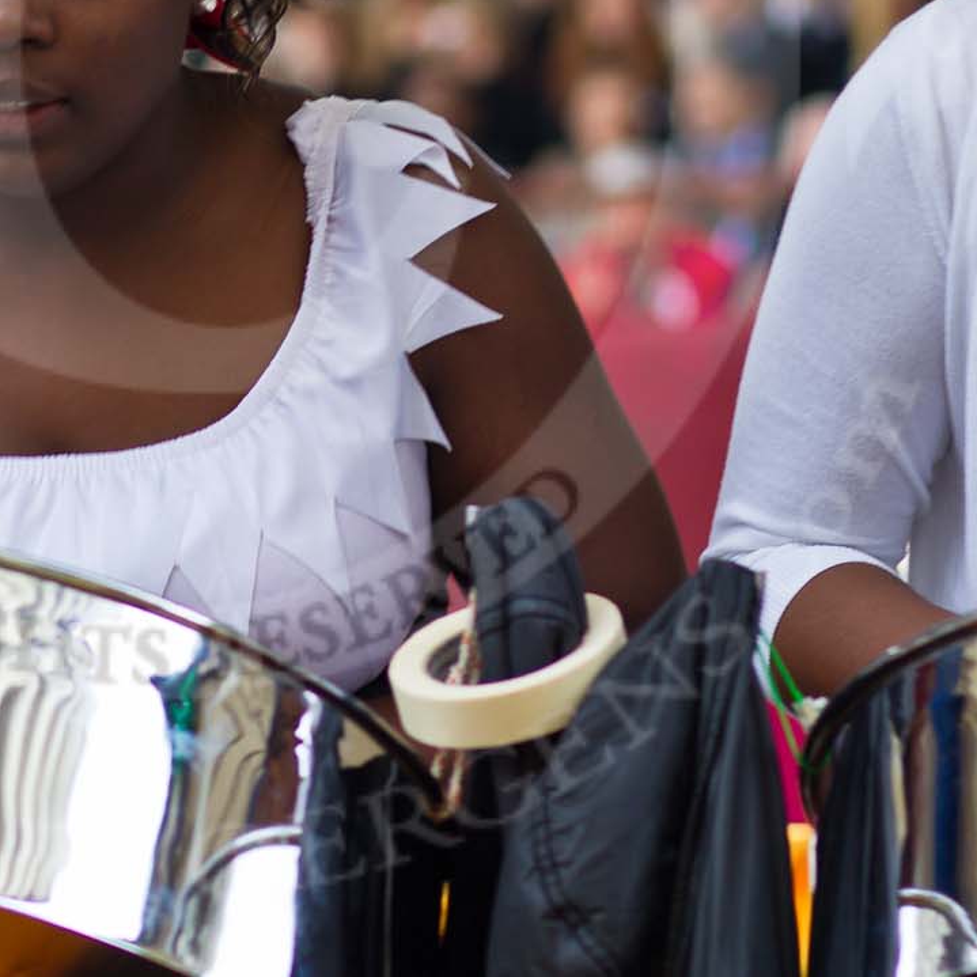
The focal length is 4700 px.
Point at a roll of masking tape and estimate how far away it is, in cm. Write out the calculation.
Location: (496, 697)
Edges: (397, 708), (623, 644)
Size in the image = sqrt((623 - 397)**2 + (708 - 644)**2) = 235 px
Physical size ~ 9.8 cm
Distance from the camera = focal length * physical size / size in the image = 4700 * 9.8 / 235 = 196.0 cm
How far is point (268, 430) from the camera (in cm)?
228.7
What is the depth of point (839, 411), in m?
2.373
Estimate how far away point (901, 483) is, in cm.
239.3
